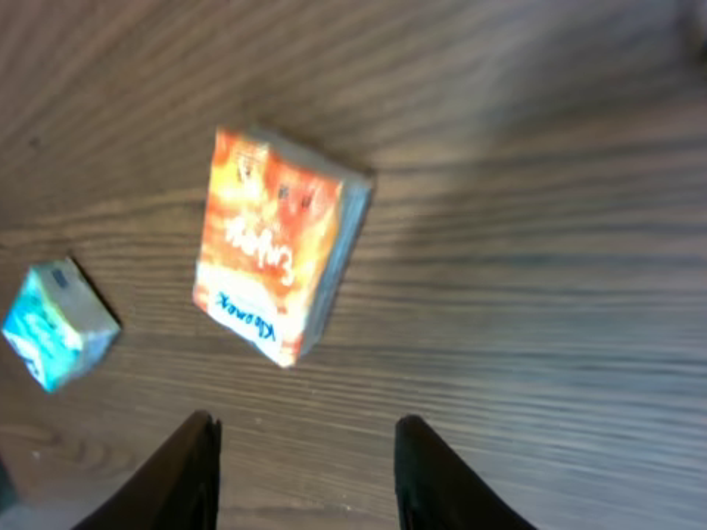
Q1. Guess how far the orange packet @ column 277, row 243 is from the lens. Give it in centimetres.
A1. 15.9

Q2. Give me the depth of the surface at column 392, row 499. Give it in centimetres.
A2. 21.6

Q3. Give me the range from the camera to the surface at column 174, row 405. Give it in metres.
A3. 0.268

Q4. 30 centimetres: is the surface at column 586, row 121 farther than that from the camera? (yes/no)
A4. no

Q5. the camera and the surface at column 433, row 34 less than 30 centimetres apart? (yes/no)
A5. yes

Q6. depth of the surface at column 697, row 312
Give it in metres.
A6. 0.139

